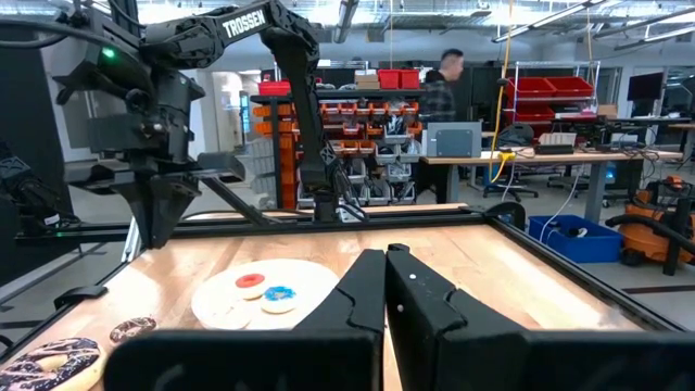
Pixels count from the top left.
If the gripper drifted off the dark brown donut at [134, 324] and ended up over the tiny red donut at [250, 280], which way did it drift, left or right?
right
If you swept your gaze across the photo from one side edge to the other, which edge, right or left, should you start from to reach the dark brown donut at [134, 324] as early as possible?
left
